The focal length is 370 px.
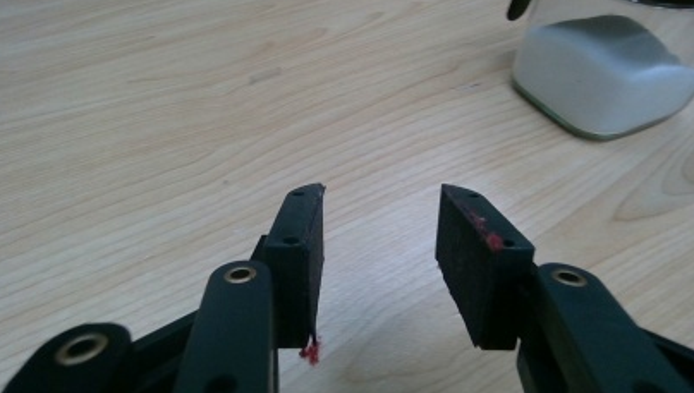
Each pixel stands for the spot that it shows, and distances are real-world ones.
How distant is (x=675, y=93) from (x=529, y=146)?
62 mm

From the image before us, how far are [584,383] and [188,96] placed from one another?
23.2 centimetres

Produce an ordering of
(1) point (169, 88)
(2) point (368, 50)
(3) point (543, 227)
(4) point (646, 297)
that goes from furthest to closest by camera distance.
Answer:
(2) point (368, 50) → (1) point (169, 88) → (3) point (543, 227) → (4) point (646, 297)

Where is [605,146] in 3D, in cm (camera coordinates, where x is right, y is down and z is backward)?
(12.8, -2.5, -18.4)

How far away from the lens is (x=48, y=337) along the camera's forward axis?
13.0 cm

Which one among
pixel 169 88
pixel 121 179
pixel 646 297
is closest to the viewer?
pixel 646 297

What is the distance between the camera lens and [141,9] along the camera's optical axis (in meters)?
0.307

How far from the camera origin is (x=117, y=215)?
6.49 inches

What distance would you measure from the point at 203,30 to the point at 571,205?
271 mm

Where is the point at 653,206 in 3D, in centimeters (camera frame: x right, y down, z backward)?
(13.0, 0.4, -15.8)

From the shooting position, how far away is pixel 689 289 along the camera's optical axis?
0.439 feet

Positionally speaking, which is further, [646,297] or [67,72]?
[67,72]

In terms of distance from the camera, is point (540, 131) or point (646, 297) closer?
point (646, 297)

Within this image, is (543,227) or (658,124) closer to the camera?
(543,227)

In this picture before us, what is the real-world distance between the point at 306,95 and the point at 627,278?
0.177 meters

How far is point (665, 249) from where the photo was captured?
144 millimetres

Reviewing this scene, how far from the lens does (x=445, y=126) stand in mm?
198

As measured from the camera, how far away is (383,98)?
0.216 metres

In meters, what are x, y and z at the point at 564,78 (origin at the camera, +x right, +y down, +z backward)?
(0.104, -0.057, -0.177)

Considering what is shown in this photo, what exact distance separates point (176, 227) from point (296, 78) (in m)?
0.122

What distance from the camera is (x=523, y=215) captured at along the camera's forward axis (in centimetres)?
15.7

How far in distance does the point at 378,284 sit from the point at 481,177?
0.241ft

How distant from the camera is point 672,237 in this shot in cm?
14.8
